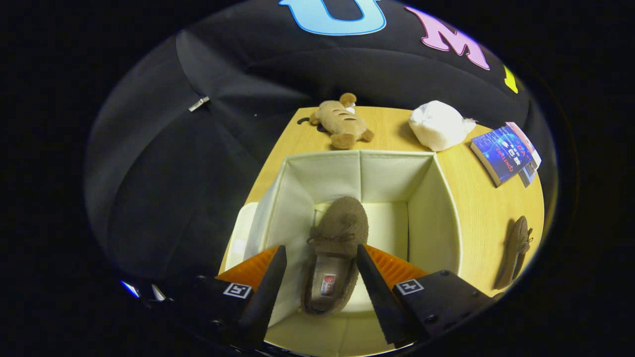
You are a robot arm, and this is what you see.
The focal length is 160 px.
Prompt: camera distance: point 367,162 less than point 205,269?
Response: yes

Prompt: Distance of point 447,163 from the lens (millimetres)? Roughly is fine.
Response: Roughly 328 mm from the viewpoint.

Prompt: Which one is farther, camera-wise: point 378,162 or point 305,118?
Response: Point 305,118 is the farther one.

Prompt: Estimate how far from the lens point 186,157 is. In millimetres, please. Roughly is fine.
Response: Somewhere near 516 mm.

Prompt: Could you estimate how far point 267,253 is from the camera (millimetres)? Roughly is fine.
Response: It's about 130 mm away.

